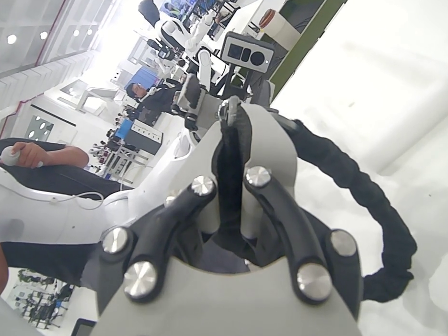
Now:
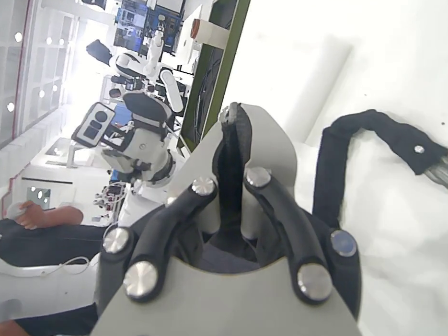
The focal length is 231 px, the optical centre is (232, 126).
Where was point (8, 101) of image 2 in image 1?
[43, 29]
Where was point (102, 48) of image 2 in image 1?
[153, 9]
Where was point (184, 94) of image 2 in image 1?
[212, 79]
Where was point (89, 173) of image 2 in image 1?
[94, 122]
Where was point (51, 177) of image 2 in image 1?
[58, 113]
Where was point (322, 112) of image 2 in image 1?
[414, 147]
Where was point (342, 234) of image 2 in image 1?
on the gripper
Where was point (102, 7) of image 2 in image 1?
out of view
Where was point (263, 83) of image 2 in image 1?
[340, 96]
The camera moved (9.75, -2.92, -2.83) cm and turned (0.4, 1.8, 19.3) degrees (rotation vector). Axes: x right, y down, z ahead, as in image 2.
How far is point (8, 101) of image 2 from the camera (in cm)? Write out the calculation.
In image 1: (43, 29)
Lens distortion: too large to triangulate
Depth ≈ 483.8 cm
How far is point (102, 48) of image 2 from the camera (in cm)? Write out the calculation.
In image 1: (153, 9)
Lens distortion: small
Without the rotation = (153, 9) rotated by (-0.4, -1.8, -19.3) degrees = (111, 44)
Parallax in x = 111 − 102 = 9 px, too small to triangulate
Depth ≈ 213.9 cm
